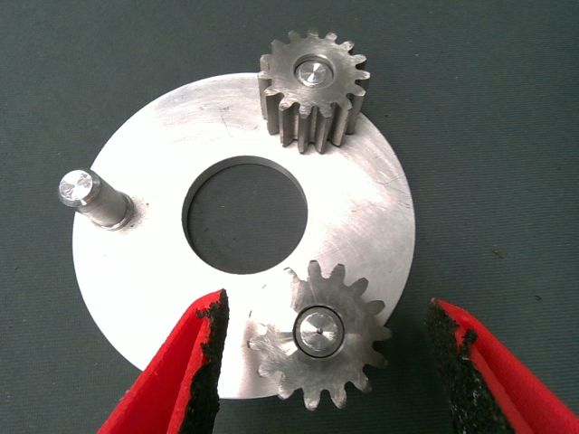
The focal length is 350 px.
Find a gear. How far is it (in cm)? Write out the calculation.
Pixel: (312, 81)
Edges: (313, 31), (313, 142)
Apparent span = 142 - 31 = 111 px
True span: about 4.1 cm
Distance from the camera = focal length * true span / apparent span = 350 * 4.1 / 111 = 12.9 cm
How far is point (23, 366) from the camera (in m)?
0.13
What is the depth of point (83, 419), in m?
0.12
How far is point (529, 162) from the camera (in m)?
0.15
